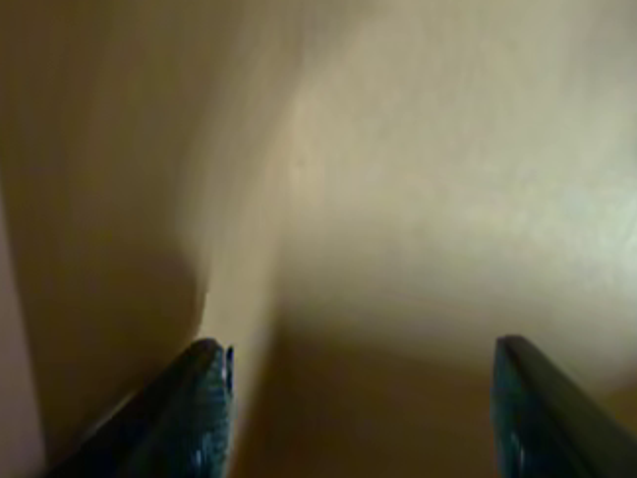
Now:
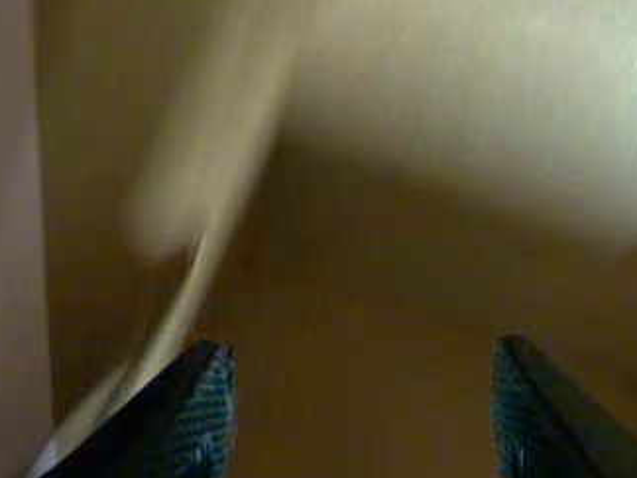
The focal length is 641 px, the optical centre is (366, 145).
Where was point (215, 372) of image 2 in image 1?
on the gripper
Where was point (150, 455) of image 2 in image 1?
on the gripper
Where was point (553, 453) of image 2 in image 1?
on the gripper
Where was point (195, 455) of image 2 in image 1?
on the gripper
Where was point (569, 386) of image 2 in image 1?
on the gripper
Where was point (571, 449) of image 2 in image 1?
on the gripper
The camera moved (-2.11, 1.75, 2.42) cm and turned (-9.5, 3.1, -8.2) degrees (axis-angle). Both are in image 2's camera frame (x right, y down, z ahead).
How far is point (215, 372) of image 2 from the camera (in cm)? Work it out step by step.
Match in image 1: it moves with the camera, so can't triangulate
Depth ≈ 8.8 cm
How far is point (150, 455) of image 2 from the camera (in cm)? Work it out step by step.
Match in image 1: it moves with the camera, so can't triangulate
Depth ≈ 6.3 cm
